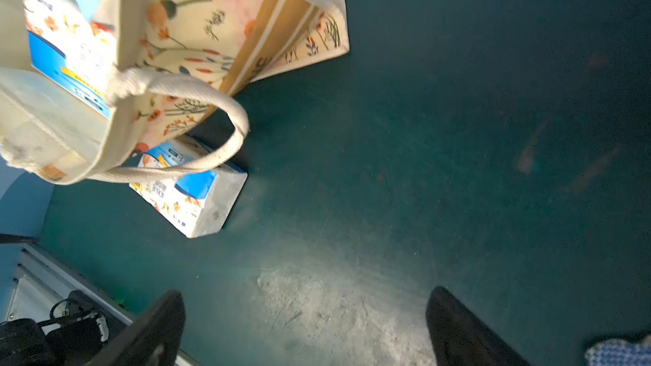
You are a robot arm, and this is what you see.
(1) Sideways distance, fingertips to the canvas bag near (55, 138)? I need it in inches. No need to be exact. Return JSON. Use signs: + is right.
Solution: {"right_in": -9}
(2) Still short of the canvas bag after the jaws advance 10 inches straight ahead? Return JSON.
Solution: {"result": false}
